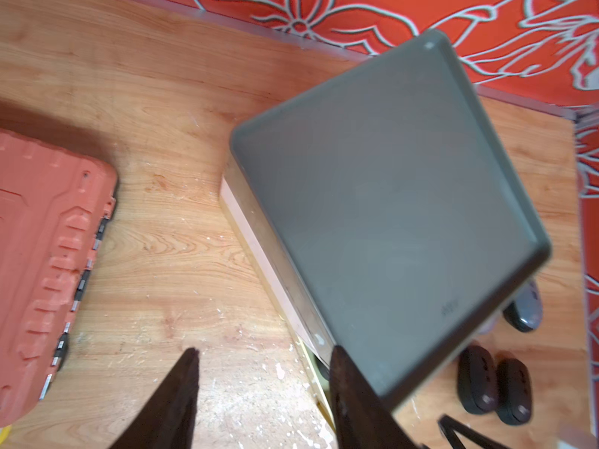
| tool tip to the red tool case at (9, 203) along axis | 176 mm |
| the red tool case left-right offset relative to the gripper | left: 264 mm |
